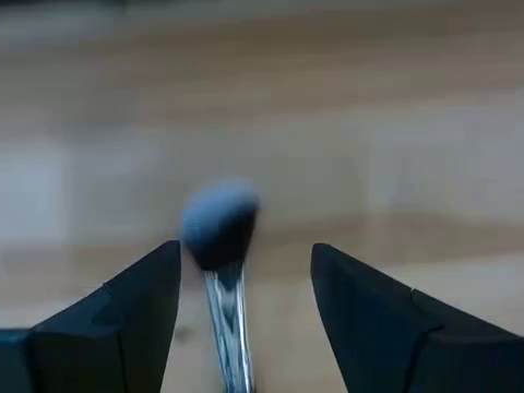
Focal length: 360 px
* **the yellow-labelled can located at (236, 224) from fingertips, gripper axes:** No yellow-labelled can in view
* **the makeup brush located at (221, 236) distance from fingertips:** 15 millimetres
